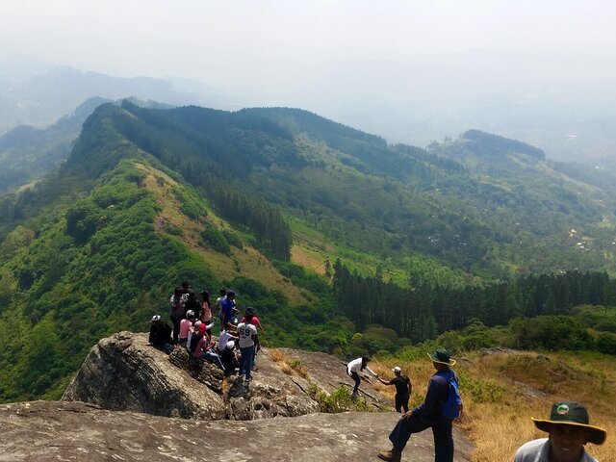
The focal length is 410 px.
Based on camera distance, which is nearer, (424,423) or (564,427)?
(564,427)

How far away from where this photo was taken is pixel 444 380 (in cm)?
1020

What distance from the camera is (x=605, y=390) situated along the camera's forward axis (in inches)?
1429

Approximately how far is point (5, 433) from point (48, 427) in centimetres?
98

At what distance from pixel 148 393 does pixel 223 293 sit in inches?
280

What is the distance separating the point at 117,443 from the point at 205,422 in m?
3.55

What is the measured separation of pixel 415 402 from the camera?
69.1ft

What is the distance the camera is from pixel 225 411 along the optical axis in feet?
54.2

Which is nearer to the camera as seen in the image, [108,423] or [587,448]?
[108,423]

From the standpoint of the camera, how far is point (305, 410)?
55.9 ft

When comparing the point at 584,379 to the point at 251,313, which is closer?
the point at 251,313

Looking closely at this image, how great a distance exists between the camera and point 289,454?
11.8m

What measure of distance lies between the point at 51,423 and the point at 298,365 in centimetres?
1347

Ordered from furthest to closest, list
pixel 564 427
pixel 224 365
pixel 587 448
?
pixel 224 365 → pixel 587 448 → pixel 564 427

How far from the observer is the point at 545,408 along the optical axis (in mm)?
23894

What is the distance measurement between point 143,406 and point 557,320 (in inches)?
2792

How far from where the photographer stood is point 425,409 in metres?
10.2

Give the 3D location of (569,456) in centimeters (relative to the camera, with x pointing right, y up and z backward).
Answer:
(380, -329, -589)

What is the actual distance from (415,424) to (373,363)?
20.4 metres

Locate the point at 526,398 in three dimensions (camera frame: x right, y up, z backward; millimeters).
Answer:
(15171, -11733, -28265)

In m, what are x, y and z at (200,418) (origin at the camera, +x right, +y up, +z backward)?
(-4.08, -7.16, -15.66)

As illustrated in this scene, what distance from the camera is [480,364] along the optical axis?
4307cm

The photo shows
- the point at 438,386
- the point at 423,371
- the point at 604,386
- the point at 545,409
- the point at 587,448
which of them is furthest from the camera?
the point at 604,386
